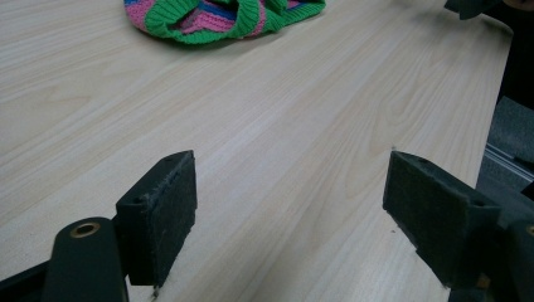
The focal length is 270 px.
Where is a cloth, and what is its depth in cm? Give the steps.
Location: (214, 15)
Opposite edges: (132, 22), (294, 22)
Size in the image = 294 − 132 = 162 px
True size ≈ 14.7 cm
Depth = focal length × true size ÷ size in the image = 270 × 14.7 ÷ 162 = 24.5 cm
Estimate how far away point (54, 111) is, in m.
0.17
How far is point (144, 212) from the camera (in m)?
0.06
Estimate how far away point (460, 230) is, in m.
0.07
